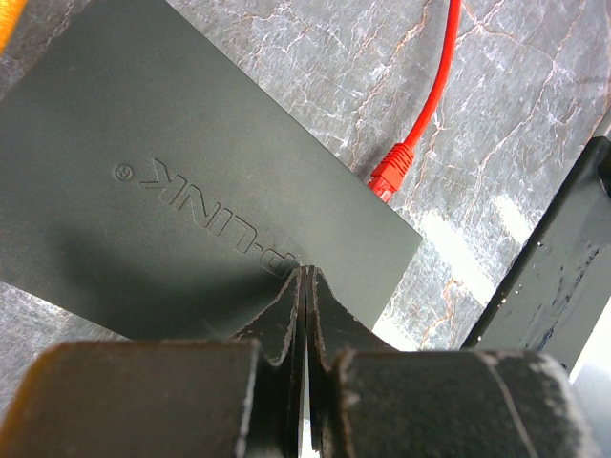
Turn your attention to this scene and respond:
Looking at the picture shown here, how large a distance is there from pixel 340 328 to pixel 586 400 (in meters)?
0.352

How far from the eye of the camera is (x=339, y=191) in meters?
0.159

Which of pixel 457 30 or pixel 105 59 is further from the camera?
pixel 457 30

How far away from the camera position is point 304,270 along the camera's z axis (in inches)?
5.67

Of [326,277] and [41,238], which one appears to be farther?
[326,277]

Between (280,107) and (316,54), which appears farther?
(316,54)

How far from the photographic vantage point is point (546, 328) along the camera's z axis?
28.4cm

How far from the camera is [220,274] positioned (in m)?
0.138

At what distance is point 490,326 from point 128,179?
0.242m

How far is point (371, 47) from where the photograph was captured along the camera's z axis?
0.190 meters

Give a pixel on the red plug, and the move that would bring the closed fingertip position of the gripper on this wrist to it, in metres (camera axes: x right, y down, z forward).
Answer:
[389, 178], offset (0.040, -0.043, 0.031)

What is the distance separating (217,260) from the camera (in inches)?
5.39

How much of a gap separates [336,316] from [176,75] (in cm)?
9.4

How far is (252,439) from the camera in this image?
0.037 meters

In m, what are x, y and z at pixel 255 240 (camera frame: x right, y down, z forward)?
(-0.021, 0.004, 0.143)

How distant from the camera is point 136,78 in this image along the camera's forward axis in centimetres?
11.9

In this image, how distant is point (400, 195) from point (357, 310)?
7.4cm

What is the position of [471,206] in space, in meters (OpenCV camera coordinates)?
(0.101, -0.015, 0.236)
